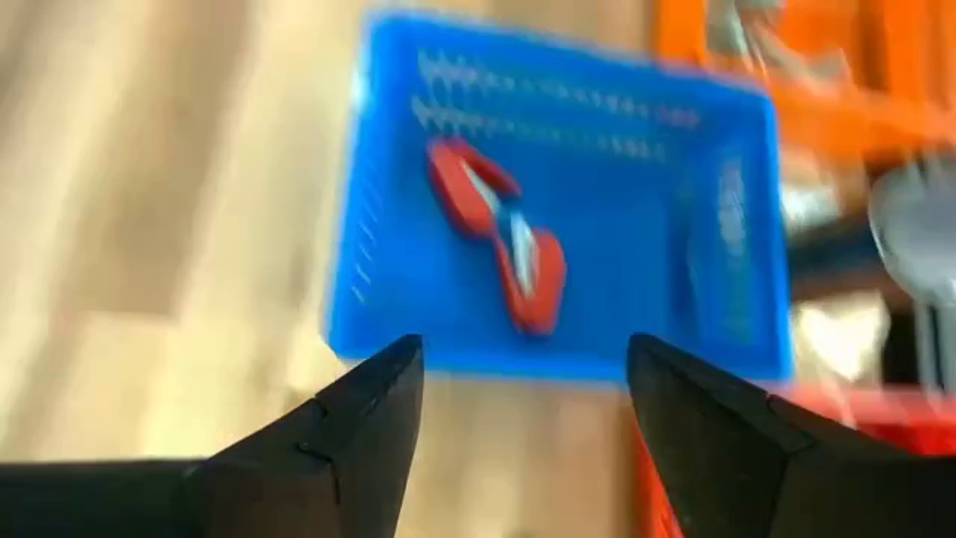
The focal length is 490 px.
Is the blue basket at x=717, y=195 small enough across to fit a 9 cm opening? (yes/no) No.
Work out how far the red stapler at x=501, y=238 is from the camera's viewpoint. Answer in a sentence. The red stapler at x=501, y=238 has a depth from the camera of 7.9 in.
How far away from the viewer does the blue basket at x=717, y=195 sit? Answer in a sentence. The blue basket at x=717, y=195 appears at a camera distance of 7.8 in.
